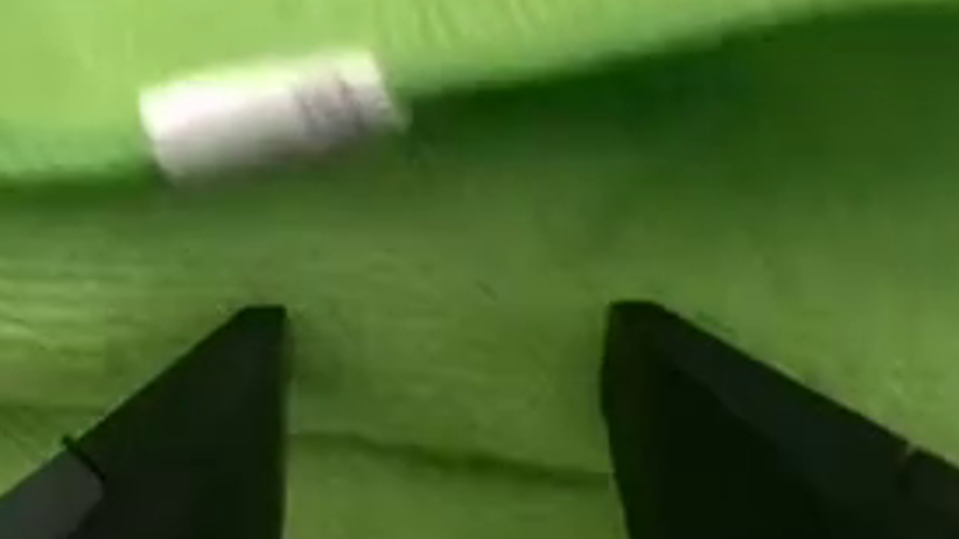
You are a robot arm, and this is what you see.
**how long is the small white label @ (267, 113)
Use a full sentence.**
Physically, the small white label @ (267, 113) is about 0.021 meters in length.

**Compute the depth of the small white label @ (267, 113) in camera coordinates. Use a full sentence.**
Along the camera's viewing axis, the small white label @ (267, 113) is 0.095 meters out.

